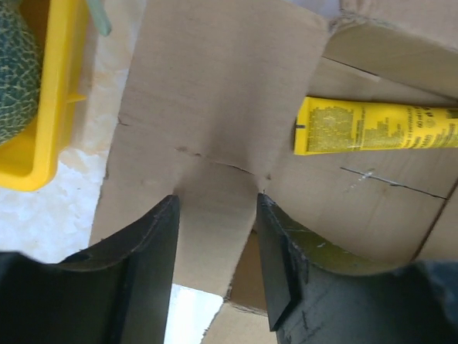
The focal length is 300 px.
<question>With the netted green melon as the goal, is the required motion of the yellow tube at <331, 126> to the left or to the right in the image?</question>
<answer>left</answer>
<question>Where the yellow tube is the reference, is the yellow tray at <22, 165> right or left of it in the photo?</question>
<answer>left</answer>
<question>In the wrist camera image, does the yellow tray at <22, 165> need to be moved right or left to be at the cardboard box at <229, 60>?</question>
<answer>right</answer>
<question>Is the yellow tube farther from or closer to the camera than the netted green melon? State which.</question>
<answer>farther</answer>
